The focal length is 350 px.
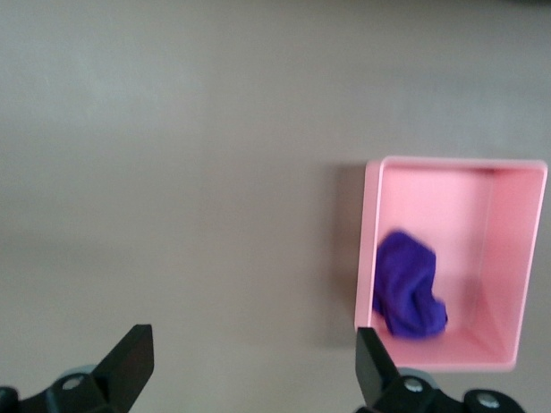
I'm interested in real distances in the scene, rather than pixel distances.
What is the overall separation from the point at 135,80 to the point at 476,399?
57.5 cm

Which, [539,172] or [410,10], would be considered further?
[410,10]

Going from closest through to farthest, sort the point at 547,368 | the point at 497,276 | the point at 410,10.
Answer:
the point at 410,10
the point at 497,276
the point at 547,368

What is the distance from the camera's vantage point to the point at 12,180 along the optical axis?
559 millimetres

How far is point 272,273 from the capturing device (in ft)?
1.977

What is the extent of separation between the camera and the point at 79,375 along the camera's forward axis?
0.114m

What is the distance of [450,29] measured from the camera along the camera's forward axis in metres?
0.539

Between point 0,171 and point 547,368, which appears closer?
point 0,171

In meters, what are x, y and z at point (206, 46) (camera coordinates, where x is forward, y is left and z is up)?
(0.532, 0.106, 0.245)

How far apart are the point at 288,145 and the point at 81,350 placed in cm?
51.6

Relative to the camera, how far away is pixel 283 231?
59.0 cm

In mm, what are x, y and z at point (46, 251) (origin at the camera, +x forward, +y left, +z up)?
(582, 384, -76)

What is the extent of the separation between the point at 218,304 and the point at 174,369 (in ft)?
0.503

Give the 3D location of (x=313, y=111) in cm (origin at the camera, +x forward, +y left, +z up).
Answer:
(55.5, -6.1, 15.2)

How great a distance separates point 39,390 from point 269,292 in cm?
45.7

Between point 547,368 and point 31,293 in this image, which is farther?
point 547,368

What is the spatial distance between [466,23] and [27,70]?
0.684 metres

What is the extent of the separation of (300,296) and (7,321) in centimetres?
51.1

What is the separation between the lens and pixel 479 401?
0.094 meters

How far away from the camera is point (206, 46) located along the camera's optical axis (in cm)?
53.1

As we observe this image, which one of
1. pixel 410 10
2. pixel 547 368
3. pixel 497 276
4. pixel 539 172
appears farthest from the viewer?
pixel 547 368

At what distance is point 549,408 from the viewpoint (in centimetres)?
67.1

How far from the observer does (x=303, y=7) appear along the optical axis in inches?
20.72
